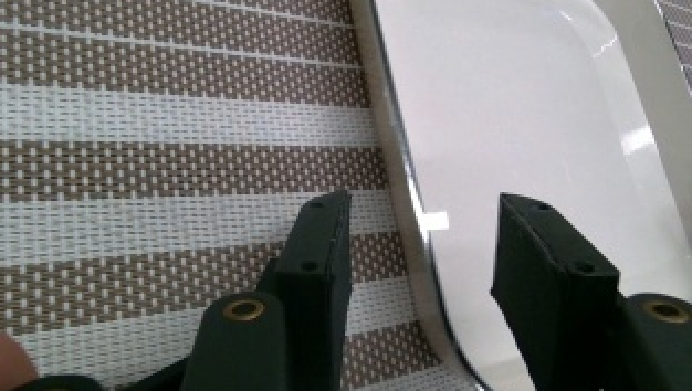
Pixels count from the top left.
Give a pixel on the plate, and its distance along the optical axis in cm. (533, 107), 16.3 cm
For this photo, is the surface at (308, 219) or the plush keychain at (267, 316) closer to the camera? Not in this picture.
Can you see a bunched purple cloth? No.
